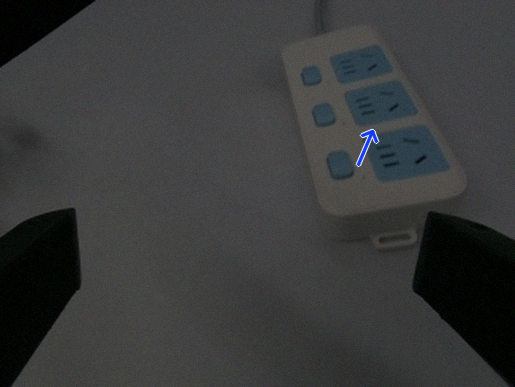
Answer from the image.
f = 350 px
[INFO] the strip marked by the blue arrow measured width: 2.8 inches
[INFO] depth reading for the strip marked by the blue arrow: 7.9 inches
